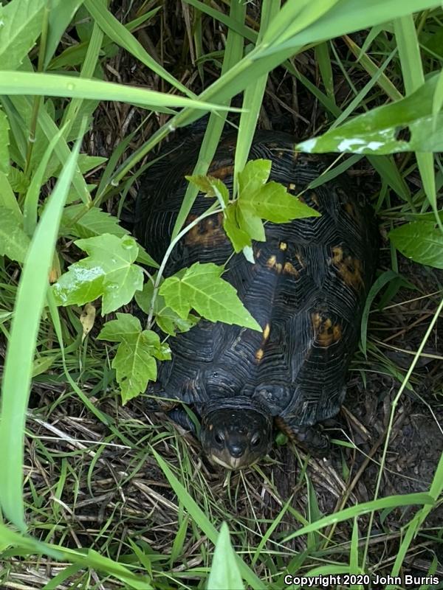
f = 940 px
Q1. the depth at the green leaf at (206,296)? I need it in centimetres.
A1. 36.8

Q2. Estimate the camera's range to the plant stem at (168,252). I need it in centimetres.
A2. 37.2

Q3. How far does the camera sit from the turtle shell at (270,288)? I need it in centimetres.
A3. 44.6

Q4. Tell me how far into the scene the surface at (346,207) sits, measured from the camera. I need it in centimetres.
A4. 47.6

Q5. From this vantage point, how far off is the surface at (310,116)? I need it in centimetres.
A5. 52.5

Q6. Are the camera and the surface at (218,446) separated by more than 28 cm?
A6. yes

